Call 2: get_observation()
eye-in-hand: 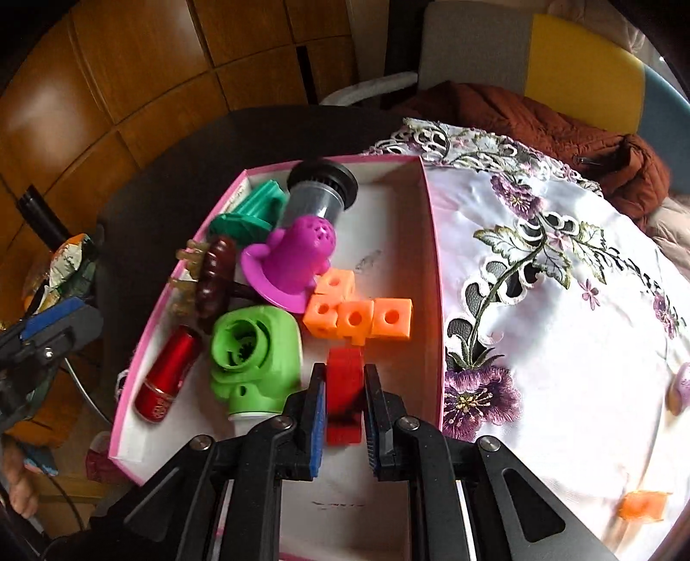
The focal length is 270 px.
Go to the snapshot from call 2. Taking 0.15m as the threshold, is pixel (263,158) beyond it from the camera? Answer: Yes
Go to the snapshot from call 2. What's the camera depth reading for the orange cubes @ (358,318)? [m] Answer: 0.143m
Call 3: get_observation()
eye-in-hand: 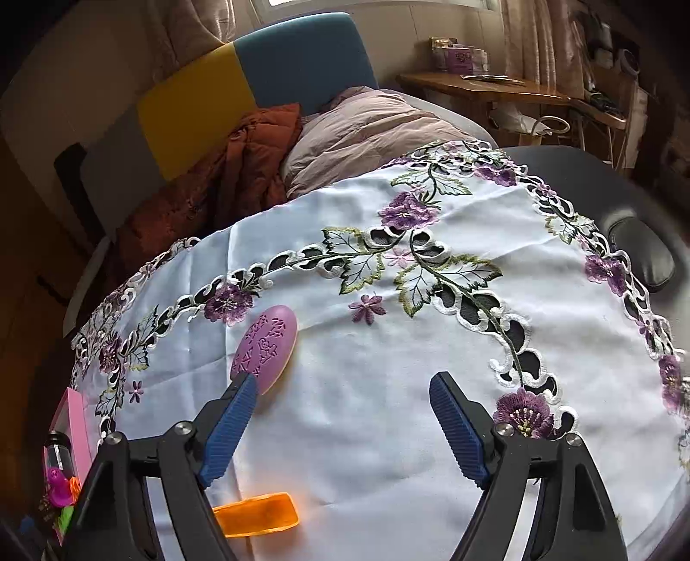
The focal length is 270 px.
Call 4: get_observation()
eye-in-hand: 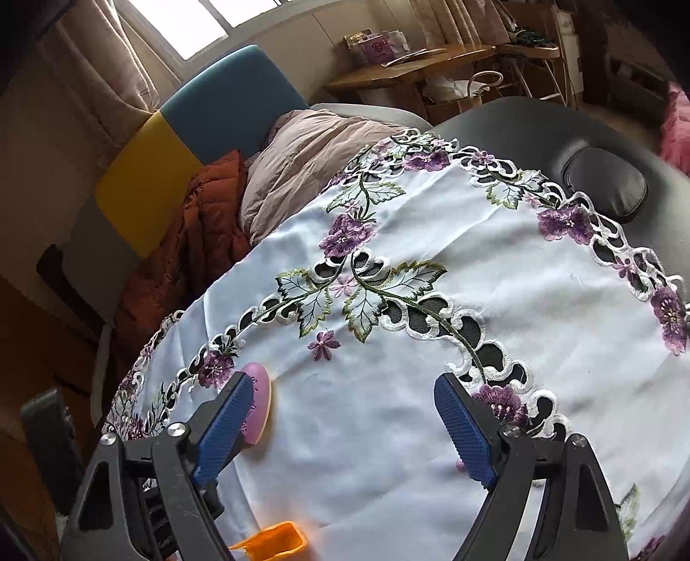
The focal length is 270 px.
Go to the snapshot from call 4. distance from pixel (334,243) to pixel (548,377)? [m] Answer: 0.240m
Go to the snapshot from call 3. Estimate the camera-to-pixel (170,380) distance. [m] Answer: 0.217m
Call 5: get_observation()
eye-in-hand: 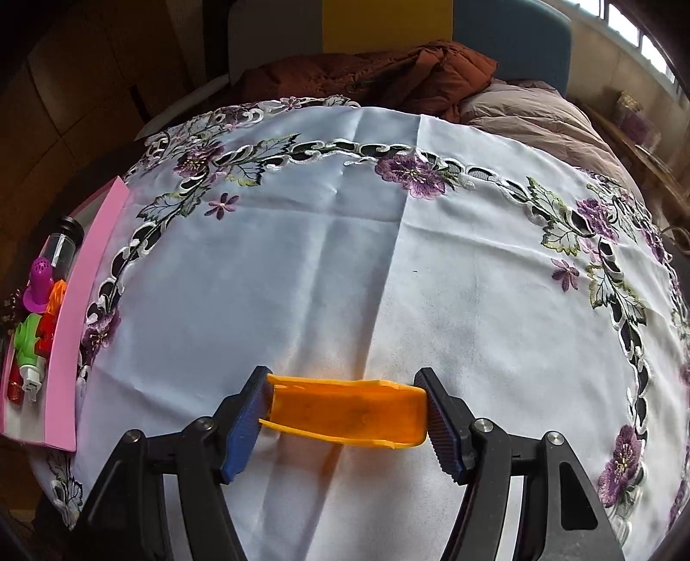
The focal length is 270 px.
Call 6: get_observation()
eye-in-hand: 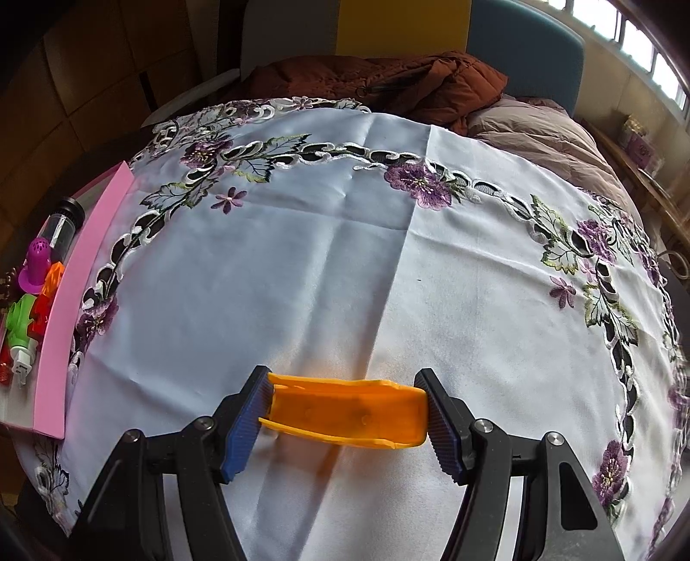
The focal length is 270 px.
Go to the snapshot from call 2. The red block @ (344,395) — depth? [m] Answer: 0.107m
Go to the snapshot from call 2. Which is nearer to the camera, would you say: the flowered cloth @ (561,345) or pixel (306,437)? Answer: Pixel (306,437)
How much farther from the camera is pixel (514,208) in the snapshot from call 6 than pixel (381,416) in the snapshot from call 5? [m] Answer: 0.092m
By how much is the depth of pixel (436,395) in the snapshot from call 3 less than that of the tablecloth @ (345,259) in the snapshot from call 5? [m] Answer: 0.047m
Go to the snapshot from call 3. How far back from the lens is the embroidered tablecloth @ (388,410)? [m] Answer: 0.166m
